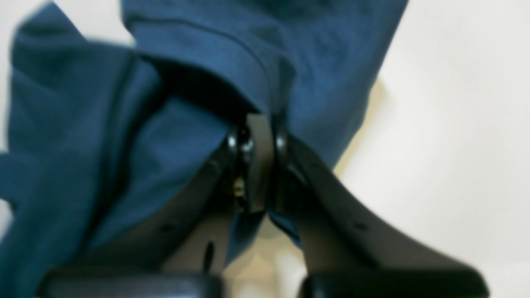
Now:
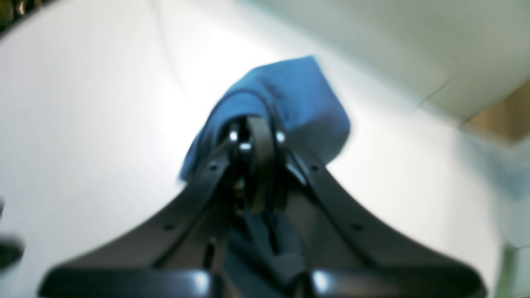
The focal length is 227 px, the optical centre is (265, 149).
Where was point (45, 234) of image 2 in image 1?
out of view
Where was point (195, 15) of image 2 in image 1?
out of view
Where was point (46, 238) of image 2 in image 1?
out of view
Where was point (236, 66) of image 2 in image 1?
out of view
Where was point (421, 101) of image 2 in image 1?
out of view
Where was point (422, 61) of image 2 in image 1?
out of view
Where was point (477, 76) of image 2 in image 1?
out of view
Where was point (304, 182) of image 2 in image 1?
on the gripper
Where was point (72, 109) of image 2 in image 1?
out of view
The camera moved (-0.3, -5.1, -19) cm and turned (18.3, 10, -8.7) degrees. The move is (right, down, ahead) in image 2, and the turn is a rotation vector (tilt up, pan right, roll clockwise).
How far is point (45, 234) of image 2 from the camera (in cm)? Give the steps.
In image 1: out of view, so can't triangulate
Depth by eye: about 28.4 cm
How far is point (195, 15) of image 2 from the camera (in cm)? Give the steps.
In image 1: out of view, so can't triangulate
Depth by eye: about 50.8 cm
